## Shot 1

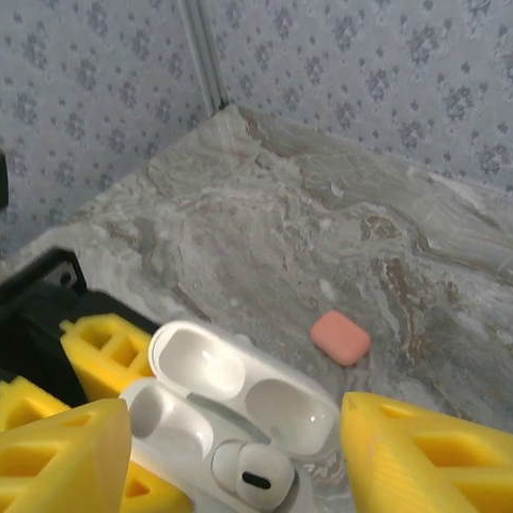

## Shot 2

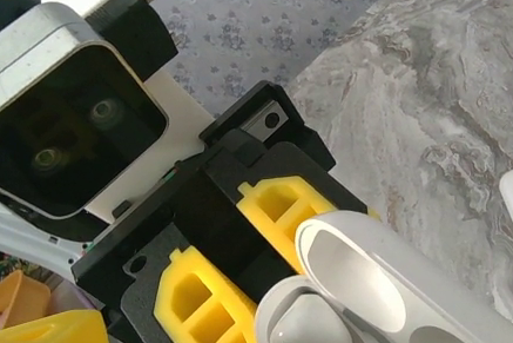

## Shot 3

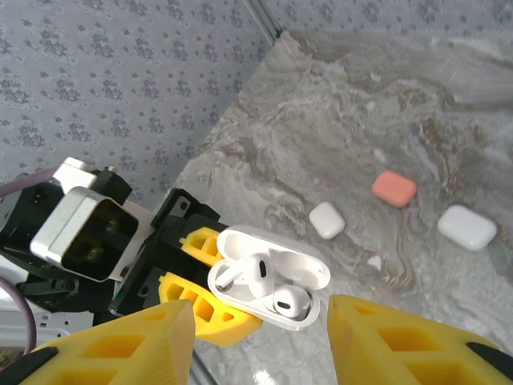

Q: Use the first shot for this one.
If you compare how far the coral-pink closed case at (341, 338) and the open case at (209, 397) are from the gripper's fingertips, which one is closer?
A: The open case.
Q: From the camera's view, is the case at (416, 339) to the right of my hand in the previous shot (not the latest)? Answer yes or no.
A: Yes.
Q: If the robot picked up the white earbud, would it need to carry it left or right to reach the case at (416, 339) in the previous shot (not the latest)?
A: Right.
